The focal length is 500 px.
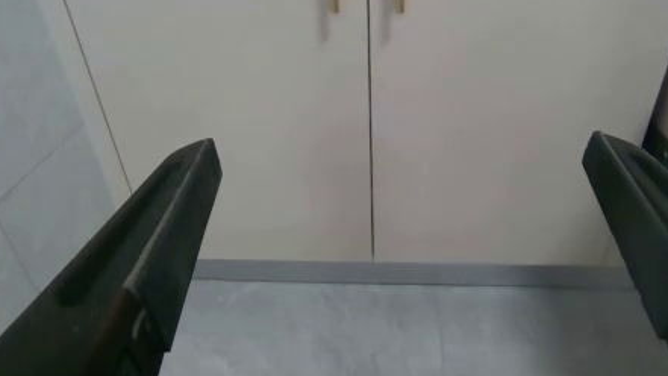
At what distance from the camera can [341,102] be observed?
713 millimetres

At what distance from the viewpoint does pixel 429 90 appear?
0.687 metres

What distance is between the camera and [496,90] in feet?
2.211

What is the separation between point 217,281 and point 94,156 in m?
0.348

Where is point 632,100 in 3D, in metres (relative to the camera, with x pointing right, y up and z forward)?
(0.424, 0.123, 0.660)

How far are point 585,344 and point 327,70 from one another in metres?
0.666

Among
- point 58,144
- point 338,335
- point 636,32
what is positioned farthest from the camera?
point 338,335

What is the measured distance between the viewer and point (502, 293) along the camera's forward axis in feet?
3.120

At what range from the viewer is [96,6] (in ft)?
2.188

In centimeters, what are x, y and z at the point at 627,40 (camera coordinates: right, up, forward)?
(38.9, 19.5, 61.2)

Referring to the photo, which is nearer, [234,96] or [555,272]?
[234,96]

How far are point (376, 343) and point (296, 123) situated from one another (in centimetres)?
43.0

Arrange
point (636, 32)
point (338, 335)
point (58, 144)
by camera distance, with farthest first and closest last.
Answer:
1. point (338, 335)
2. point (58, 144)
3. point (636, 32)

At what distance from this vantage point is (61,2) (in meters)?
0.668

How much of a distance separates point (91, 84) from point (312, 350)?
56.7 centimetres

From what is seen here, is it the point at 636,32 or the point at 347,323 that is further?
the point at 347,323

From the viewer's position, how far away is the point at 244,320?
37.40 inches

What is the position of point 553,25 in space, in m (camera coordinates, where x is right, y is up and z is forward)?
(0.287, 0.212, 0.611)

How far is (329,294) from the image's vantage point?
978 mm

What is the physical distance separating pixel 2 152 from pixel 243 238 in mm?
387

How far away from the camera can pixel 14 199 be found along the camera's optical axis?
2.118ft

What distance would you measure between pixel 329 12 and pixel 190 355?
0.639 m

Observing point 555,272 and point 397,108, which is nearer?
point 397,108
